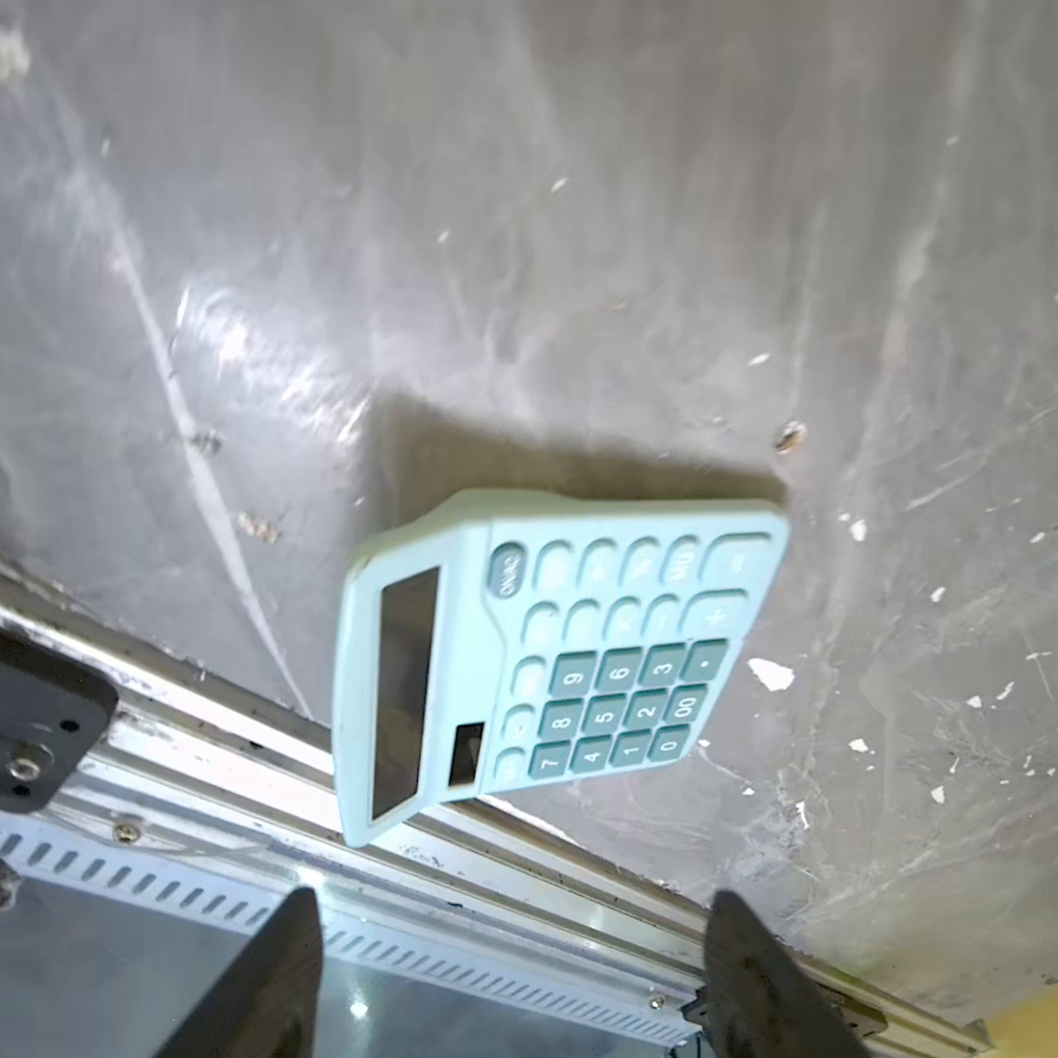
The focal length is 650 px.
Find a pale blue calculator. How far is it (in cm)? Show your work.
Location: (540, 623)
Endpoints: (334, 689), (775, 571)
Size in the image = sqrt((775 - 334)^2 + (689 - 571)^2) = 457 px
Physical size ≈ 14.7 cm
Depth = focal length * physical size / size in the image = 650 * 14.7 / 457 = 20.9 cm
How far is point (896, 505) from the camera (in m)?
0.224
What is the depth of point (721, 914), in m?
0.090
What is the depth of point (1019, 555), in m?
0.246
